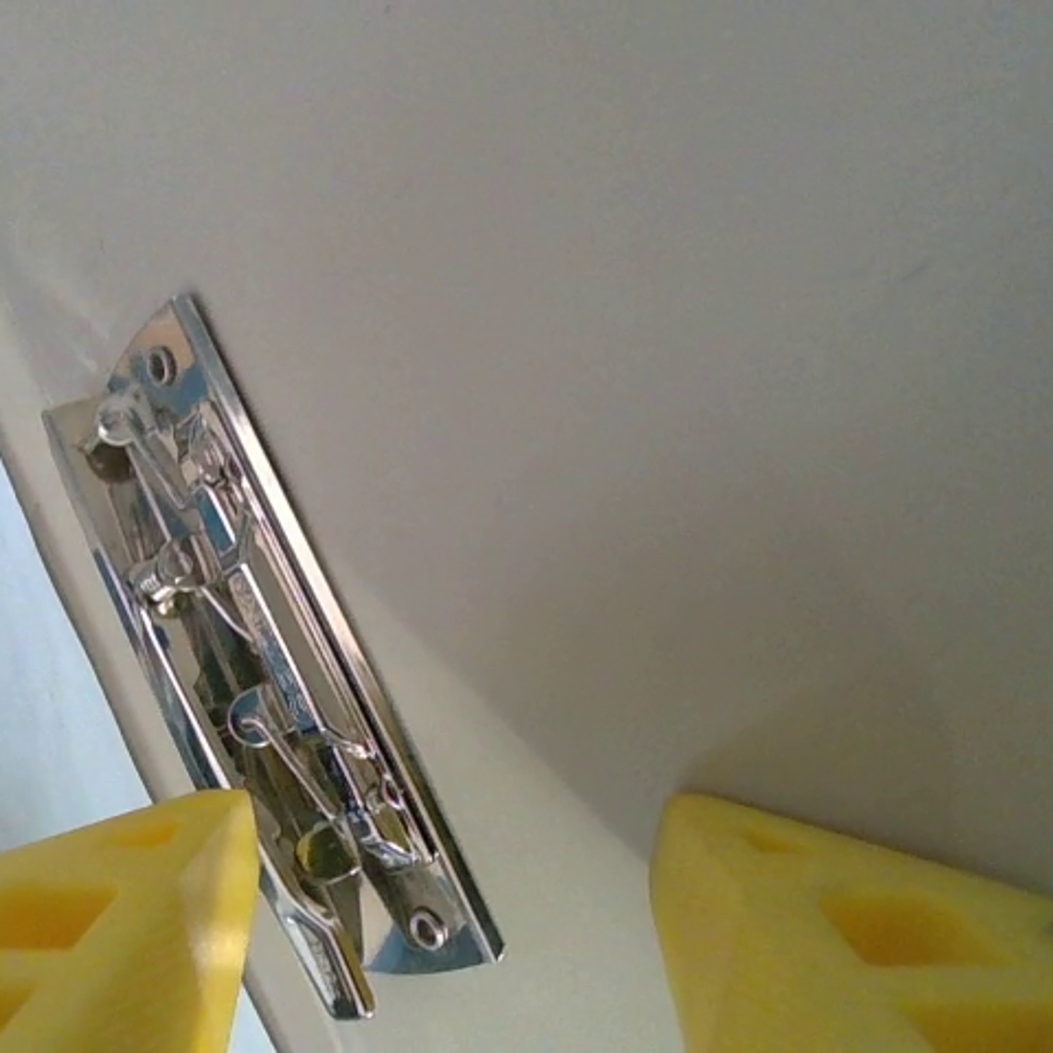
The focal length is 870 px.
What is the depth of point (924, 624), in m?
0.070
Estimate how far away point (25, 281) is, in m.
0.154
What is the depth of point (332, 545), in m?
0.115
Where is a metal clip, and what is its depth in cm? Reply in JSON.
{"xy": [275, 707], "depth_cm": 12.4}
